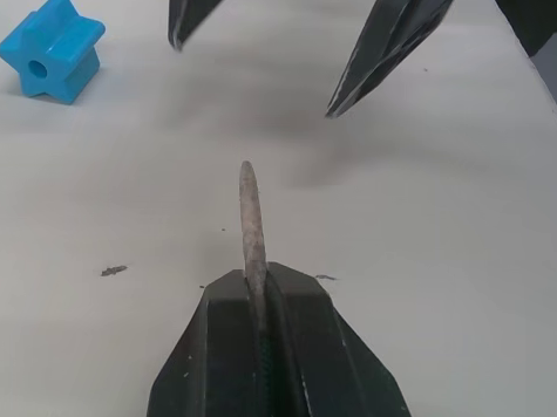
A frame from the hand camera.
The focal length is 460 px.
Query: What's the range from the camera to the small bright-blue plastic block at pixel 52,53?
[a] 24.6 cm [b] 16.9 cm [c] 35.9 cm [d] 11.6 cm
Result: [b]
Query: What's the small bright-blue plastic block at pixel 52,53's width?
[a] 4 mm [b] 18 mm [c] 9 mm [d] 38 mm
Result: [d]
